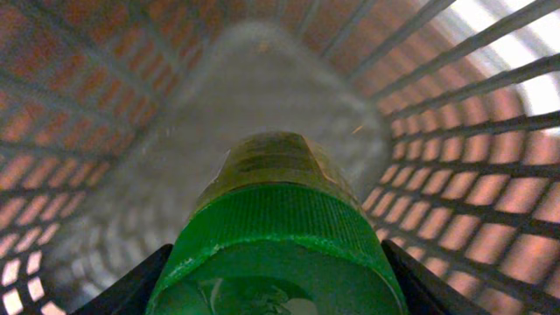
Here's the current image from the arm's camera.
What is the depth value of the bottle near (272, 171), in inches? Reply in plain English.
The camera is separated from the bottle near (272, 171) by 3 inches.
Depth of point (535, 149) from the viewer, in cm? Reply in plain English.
In camera coordinates, point (535, 149) has a depth of 18 centimetres.
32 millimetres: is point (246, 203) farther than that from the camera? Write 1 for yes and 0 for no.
1
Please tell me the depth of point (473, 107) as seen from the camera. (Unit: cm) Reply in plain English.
Point (473, 107) is at a depth of 21 centimetres.
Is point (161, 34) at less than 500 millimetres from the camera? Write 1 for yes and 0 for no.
1
